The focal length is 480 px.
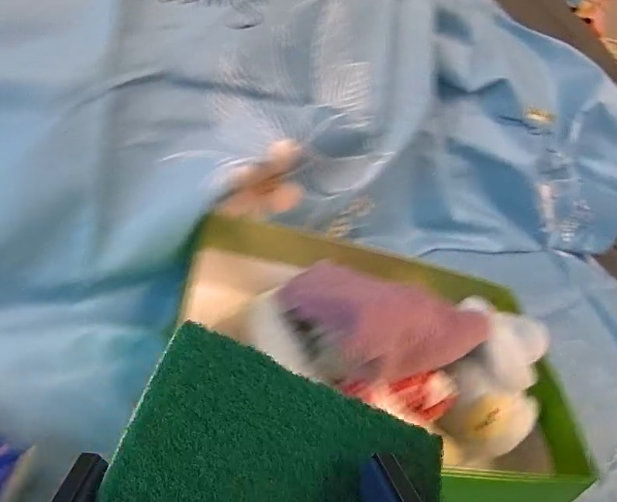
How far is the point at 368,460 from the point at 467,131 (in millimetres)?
528

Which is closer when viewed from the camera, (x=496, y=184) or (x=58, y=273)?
(x=58, y=273)

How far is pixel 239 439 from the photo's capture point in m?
0.107

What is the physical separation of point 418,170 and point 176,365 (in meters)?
0.473

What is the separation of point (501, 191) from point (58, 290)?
56.0 cm

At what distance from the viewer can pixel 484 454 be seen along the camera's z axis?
27.7cm

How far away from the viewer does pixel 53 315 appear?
0.294 meters

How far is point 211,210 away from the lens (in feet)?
1.118

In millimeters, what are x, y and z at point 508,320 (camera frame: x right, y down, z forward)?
(143, 44, 317)

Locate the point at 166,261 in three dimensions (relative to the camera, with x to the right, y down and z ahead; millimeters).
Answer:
(-102, 6, 333)

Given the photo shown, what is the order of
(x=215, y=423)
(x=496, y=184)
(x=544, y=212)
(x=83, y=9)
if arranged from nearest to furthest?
1. (x=215, y=423)
2. (x=83, y=9)
3. (x=496, y=184)
4. (x=544, y=212)

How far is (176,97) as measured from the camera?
0.998 ft

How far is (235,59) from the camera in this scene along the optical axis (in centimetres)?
32.2

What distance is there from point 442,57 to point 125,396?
0.478 meters

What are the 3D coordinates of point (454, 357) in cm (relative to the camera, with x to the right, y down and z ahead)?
(8.5, 5.7, 25.9)

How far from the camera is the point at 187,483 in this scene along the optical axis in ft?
0.309

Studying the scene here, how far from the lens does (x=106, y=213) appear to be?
0.296 metres

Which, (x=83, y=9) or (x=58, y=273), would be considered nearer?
(x=83, y=9)

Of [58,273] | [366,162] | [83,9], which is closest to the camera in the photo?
[83,9]

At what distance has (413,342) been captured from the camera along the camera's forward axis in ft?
0.794

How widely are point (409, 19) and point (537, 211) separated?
0.391 meters

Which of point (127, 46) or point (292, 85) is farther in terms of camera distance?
point (292, 85)

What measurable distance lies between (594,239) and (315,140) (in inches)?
27.06
